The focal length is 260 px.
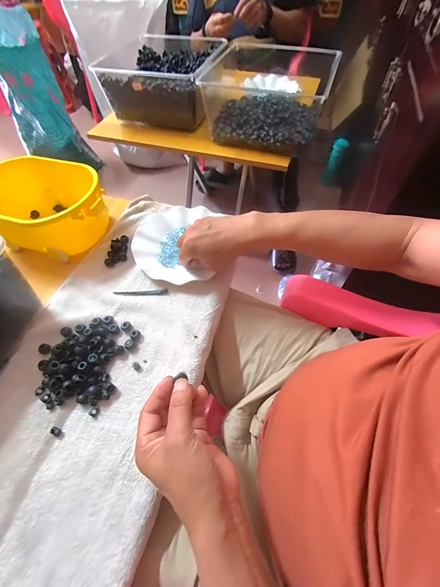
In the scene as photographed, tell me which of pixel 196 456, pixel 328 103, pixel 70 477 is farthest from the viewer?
pixel 328 103

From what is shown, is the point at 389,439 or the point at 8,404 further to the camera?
the point at 8,404

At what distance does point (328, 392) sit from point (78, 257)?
0.475 m

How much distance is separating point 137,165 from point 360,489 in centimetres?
174.5

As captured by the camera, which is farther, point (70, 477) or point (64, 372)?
point (64, 372)

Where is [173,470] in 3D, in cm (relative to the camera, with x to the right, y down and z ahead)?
(-4.0, 15.2, 23.0)

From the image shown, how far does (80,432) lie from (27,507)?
8.4cm

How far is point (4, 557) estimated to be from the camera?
27.6 cm

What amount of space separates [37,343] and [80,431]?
0.153m

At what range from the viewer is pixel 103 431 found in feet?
1.105

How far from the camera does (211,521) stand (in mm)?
216

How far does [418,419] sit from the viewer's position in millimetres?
206

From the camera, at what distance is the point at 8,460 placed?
0.323 meters

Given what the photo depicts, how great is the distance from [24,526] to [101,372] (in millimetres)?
170

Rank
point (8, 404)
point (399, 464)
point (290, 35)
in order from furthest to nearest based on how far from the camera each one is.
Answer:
point (290, 35)
point (8, 404)
point (399, 464)

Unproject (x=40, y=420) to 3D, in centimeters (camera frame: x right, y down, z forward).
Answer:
(-23.3, 16.4, 34.5)

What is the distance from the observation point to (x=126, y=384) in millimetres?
367

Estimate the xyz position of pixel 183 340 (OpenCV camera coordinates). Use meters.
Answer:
(-0.055, 0.070, 0.397)

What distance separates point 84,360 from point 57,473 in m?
0.131

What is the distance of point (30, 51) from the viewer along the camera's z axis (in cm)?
104.6

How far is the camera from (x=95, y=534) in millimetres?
282

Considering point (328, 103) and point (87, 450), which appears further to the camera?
point (328, 103)

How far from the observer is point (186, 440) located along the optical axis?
0.781 feet
